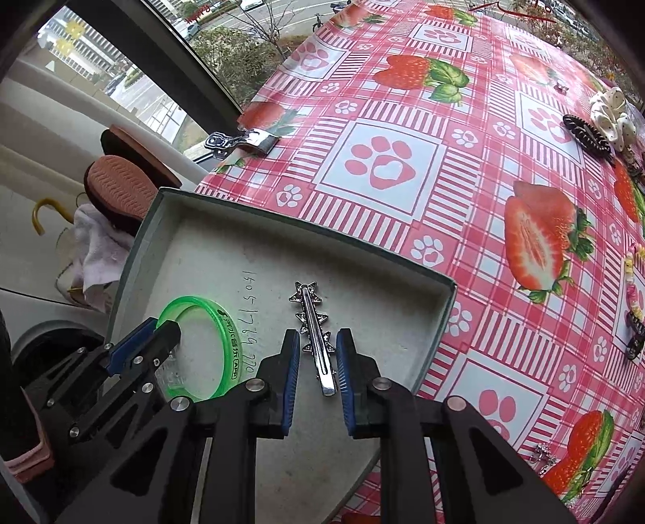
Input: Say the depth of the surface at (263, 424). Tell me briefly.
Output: 63mm or so.
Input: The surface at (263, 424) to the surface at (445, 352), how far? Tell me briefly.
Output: About 100mm apart.
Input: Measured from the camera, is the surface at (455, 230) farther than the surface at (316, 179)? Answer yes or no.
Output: No.
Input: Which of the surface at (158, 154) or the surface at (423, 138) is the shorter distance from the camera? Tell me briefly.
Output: The surface at (423, 138), by the look of it.
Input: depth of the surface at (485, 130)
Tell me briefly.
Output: Around 129mm.
